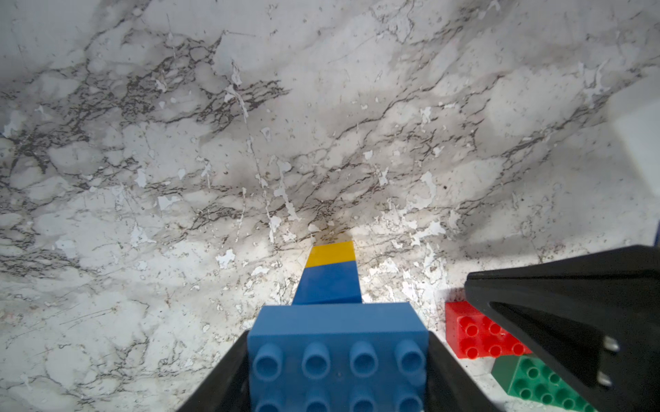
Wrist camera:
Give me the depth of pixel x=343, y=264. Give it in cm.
13.8 cm
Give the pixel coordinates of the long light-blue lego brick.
x=337, y=357
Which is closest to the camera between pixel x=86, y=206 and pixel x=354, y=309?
pixel x=354, y=309
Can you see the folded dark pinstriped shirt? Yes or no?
no
